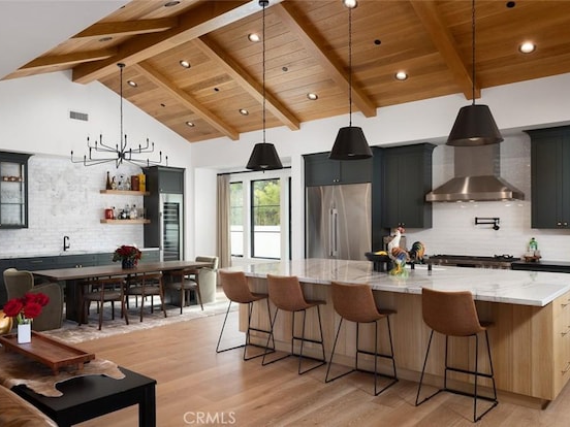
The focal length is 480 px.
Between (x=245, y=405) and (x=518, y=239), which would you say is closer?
(x=245, y=405)

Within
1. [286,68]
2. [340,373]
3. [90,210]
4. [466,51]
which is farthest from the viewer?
[90,210]

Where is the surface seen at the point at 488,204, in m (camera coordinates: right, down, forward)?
(2.92, -0.13, 6.95)

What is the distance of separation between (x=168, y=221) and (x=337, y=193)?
3.92 meters

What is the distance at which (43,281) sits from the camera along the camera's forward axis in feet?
21.8

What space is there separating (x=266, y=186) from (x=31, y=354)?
7803 mm

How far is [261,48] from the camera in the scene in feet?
22.3

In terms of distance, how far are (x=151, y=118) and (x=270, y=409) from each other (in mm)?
7503

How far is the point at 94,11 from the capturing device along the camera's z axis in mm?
2687

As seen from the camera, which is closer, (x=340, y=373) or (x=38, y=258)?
(x=340, y=373)

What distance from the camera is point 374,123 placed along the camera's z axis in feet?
24.6

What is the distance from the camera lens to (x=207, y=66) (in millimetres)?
7531

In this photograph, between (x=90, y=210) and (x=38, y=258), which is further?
(x=90, y=210)

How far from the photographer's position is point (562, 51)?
545 cm

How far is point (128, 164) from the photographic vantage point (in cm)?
993

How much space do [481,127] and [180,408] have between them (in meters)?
3.18

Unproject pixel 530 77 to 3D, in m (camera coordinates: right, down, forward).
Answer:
(3.03, -1.68, 6.00)

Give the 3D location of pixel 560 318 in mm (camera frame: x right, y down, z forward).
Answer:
(2128, 811, 3760)

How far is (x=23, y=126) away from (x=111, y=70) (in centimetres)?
174

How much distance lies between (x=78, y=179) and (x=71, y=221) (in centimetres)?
80

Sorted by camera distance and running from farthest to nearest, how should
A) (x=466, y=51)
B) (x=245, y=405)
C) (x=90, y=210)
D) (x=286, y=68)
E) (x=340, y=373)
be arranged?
(x=90, y=210) → (x=286, y=68) → (x=466, y=51) → (x=340, y=373) → (x=245, y=405)

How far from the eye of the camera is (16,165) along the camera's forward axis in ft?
26.4

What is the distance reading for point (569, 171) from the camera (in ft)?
19.6
